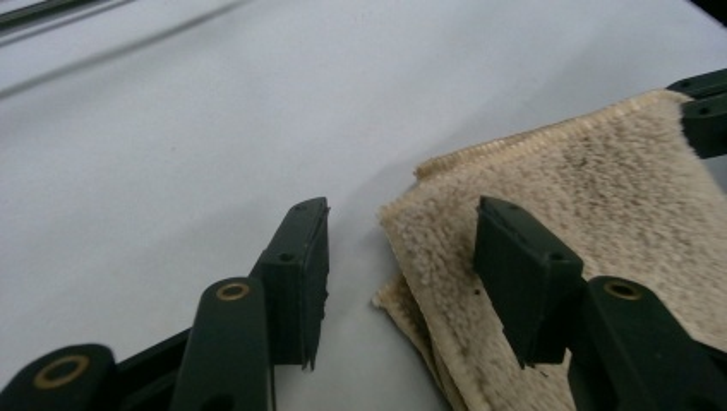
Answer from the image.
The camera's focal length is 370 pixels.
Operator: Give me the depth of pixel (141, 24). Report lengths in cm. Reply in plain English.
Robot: Pixel (141, 24) appears at a camera distance of 14.2 centimetres.
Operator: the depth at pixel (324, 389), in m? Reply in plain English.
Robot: From where the picture was taken, pixel (324, 389) is about 0.109 metres away.
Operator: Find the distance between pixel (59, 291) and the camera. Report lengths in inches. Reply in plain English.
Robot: The distance from the camera to pixel (59, 291) is 4.0 inches.
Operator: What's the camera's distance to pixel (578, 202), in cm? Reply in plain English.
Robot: The range from the camera to pixel (578, 202) is 11.6 centimetres.
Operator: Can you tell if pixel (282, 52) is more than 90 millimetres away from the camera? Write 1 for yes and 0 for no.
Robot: 1
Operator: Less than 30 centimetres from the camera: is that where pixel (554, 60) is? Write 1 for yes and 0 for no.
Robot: 1
